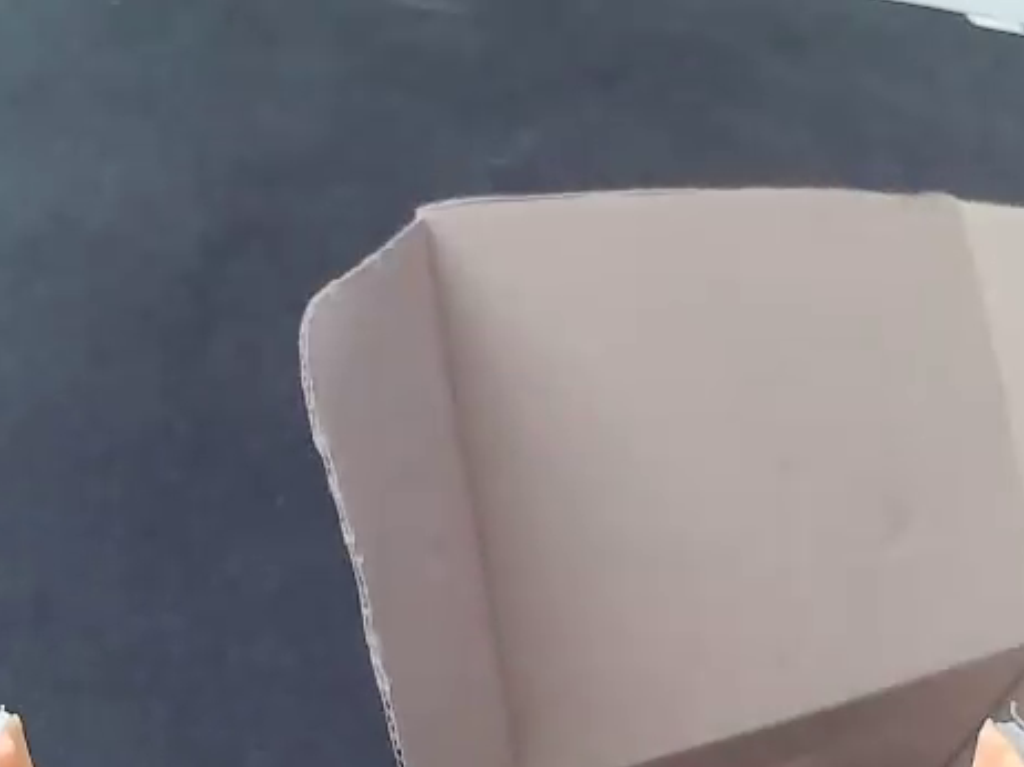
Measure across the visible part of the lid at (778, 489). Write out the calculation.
Real size ≈ 12.8 cm
Edge pixels: (701, 190), (834, 701)
Size in the image = √((834 − 701)² + (701 − 190)²) = 528 px
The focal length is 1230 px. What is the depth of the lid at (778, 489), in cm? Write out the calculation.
Depth = focal length × real size ÷ size in the image = 1230 × 12.8 ÷ 528 = 29.8 cm
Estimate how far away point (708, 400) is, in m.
0.282
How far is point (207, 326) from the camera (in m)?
0.467
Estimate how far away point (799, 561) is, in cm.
28.7
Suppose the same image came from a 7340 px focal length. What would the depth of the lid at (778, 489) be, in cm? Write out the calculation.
Depth = focal length × real size ÷ size in the image = 7340 × 12.8 ÷ 528 = 177.9 cm
